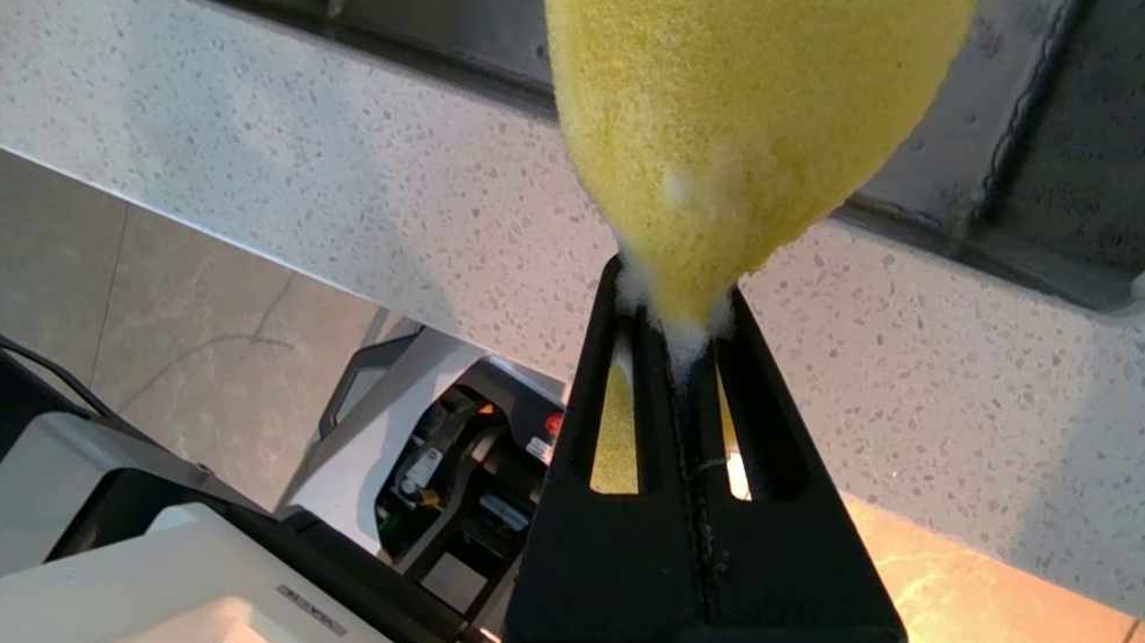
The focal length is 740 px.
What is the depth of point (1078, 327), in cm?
27.1
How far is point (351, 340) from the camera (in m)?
1.387
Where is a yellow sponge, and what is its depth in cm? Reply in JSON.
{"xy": [759, 5], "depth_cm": 9.2}
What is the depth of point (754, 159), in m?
0.095
